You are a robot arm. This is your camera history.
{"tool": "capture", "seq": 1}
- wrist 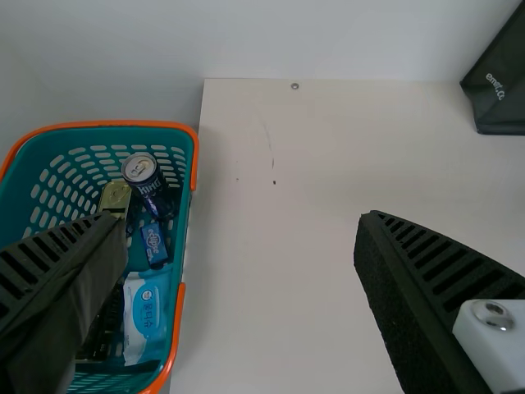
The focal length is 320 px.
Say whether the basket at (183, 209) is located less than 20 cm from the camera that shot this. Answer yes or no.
No.
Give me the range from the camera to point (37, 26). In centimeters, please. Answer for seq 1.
I'd estimate 50 cm.
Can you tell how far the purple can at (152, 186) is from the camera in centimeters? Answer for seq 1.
Its depth is about 50 cm.
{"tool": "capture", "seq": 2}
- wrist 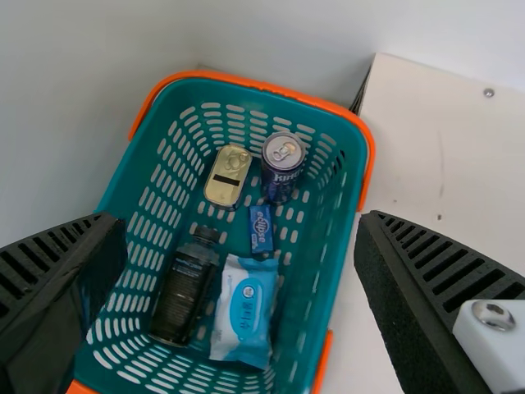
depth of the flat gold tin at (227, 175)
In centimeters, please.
51 cm.
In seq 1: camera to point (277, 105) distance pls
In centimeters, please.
It's about 57 cm away.
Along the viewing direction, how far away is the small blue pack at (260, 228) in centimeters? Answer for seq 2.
I'd estimate 50 cm.
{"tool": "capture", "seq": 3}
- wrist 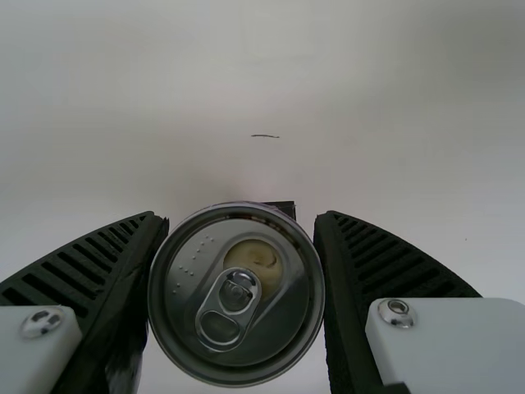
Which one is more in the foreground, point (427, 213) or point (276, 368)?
The nearer one is point (276, 368).
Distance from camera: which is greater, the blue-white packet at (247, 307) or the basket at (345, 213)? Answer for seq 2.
The blue-white packet is the farther one.
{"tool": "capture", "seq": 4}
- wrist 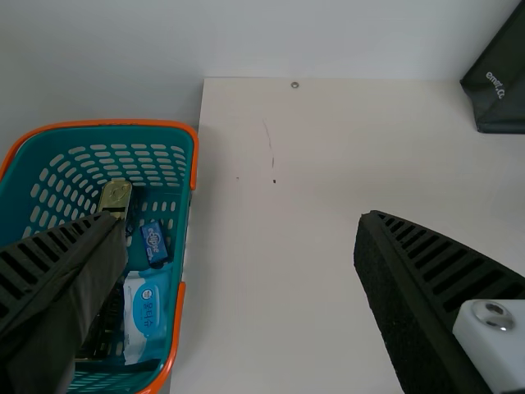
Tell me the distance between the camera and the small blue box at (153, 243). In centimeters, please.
I'd say 57 cm.
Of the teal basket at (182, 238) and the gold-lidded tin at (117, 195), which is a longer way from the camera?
Probably the gold-lidded tin.
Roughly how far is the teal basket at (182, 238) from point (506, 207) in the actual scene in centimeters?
Looks like 48 cm.
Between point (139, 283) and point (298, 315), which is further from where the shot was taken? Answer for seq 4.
Point (139, 283), it's more distant.
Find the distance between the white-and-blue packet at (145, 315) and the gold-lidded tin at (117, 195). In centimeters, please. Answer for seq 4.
Estimated: 23 cm.
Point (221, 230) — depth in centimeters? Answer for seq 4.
About 46 cm from the camera.
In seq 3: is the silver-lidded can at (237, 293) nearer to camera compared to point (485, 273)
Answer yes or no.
Yes.
